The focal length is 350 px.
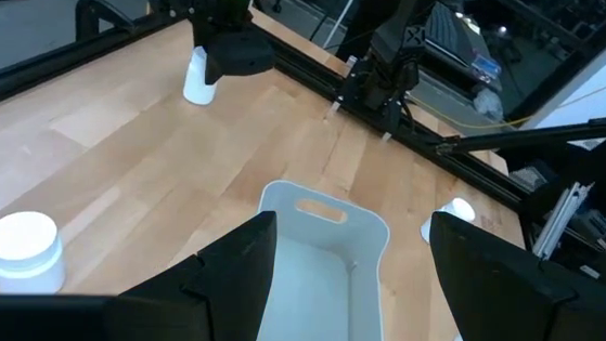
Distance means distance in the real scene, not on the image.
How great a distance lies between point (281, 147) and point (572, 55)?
3580 mm

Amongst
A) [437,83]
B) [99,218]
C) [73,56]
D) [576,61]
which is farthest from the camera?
[576,61]

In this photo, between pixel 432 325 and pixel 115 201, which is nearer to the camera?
pixel 115 201

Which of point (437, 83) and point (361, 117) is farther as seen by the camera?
point (437, 83)

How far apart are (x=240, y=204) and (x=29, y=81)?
269mm

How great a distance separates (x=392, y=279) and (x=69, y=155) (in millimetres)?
385

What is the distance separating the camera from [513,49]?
3205 millimetres

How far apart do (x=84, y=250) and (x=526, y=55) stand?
150.45 inches

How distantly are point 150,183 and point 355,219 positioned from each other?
222 mm

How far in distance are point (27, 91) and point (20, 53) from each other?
5.272ft

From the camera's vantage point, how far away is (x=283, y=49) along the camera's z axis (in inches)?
26.68

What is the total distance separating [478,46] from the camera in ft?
3.624

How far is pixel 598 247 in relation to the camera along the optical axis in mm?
672

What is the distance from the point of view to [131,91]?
0.455m

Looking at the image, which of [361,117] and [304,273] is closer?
[304,273]

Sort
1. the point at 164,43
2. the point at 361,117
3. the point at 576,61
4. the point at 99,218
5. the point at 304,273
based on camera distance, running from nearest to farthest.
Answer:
the point at 99,218 → the point at 304,273 → the point at 164,43 → the point at 361,117 → the point at 576,61

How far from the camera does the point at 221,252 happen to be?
7.7 centimetres

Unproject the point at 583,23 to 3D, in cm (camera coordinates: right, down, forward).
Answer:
(239.9, -126.0, 288.3)

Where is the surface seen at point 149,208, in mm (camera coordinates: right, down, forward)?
(-156, 38, 359)

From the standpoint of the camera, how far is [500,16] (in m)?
3.156

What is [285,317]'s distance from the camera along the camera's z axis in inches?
13.41

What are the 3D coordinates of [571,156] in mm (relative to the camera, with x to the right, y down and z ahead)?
(471, -25, 596)

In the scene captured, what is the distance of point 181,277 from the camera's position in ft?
0.215
